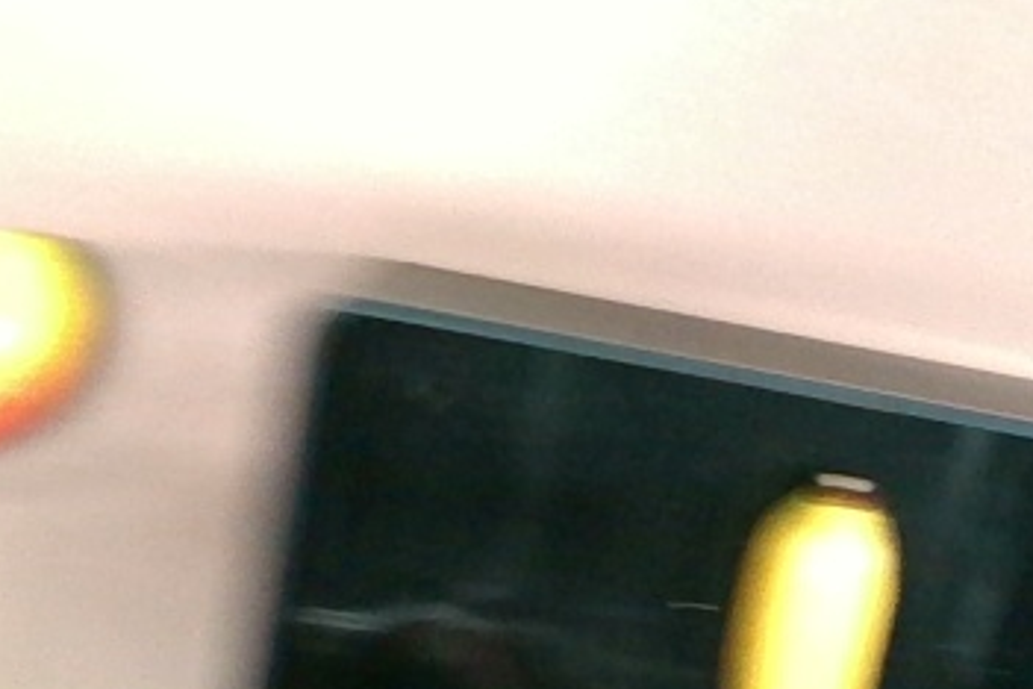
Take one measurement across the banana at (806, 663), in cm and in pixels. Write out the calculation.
Physical span ≈ 5.9 cm
Endpoints: (722, 665), (884, 663)
Apparent span = √((884 − 722)² + (665 − 663)²) = 162 px
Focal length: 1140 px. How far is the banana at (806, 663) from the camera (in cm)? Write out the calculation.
Distance from the camera = focal length × physical span ÷ apparent span = 1140 × 5.9 ÷ 162 = 41.5 cm
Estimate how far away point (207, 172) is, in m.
0.37
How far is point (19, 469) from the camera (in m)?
0.40
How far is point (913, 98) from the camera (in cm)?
36.0
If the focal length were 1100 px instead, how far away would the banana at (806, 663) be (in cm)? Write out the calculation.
Distance from the camera = focal length × physical span ÷ apparent span = 1100 × 5.9 ÷ 162 = 40.1 cm
